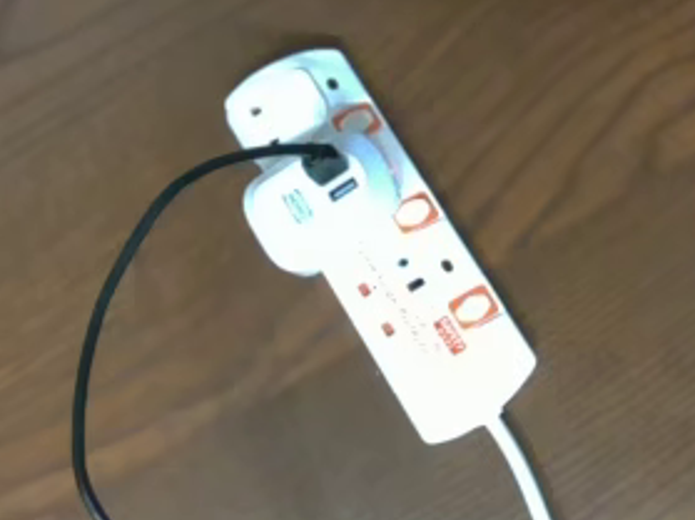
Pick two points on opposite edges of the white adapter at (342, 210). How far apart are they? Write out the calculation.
Physical span ≈ 20.7 cm
Edge pixels: (255, 75), (482, 426)
Span in the image = sqrt((482 - 255)^2 + (426 - 75)^2) = 418 px
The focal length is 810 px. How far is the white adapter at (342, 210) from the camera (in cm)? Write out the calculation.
Depth = focal length * physical span / span in the image = 810 * 20.7 / 418 = 40.1 cm
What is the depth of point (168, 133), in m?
0.448
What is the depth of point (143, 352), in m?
0.439
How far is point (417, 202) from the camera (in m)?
0.396
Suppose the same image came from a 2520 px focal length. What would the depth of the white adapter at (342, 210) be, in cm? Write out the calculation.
Depth = focal length * physical span / span in the image = 2520 * 20.7 / 418 = 124.8 cm
